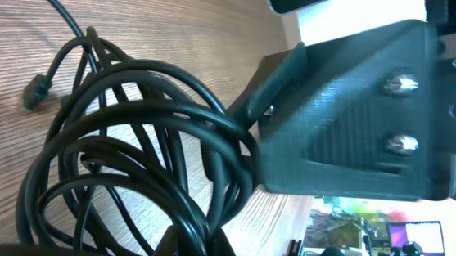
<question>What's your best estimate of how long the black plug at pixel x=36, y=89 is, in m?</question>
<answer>0.019 m.</answer>
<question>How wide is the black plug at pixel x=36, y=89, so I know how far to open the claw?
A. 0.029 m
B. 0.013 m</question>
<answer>B. 0.013 m</answer>
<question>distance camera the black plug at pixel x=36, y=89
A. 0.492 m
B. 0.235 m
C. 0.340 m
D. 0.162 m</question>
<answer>D. 0.162 m</answer>
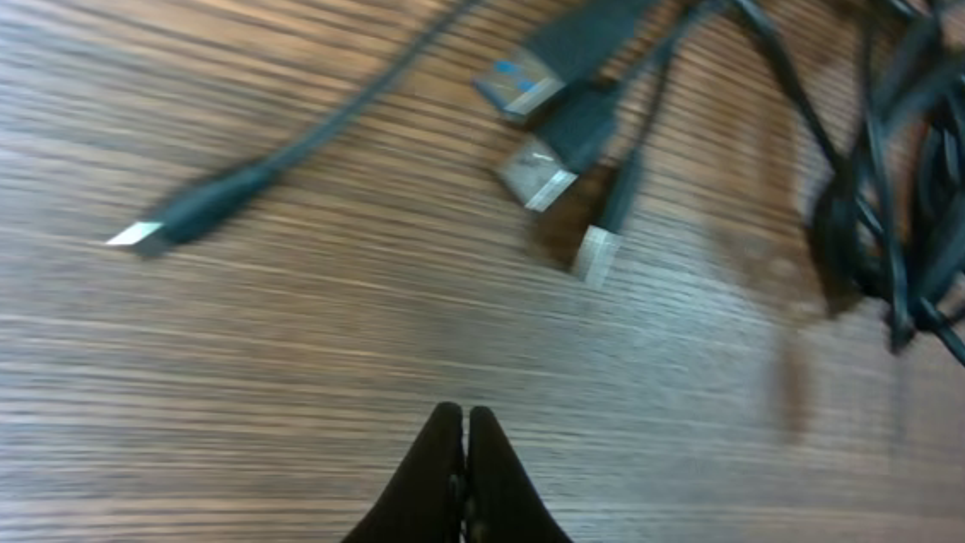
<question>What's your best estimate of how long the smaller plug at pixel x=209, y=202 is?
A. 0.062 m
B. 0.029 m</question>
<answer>B. 0.029 m</answer>
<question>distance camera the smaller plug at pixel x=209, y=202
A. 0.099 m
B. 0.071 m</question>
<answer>A. 0.099 m</answer>
